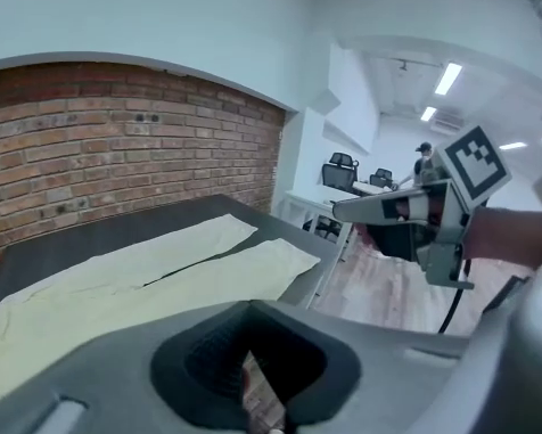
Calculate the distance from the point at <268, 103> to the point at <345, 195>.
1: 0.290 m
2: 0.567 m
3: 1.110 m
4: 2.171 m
3
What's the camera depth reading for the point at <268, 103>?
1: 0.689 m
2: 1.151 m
2
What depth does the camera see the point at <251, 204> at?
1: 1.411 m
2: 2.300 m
1
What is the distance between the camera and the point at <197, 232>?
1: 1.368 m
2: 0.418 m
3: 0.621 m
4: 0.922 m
3
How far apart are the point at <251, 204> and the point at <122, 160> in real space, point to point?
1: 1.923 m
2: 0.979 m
2
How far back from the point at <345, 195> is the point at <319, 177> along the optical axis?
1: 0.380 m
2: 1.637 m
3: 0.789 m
3
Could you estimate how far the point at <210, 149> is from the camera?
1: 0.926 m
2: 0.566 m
1
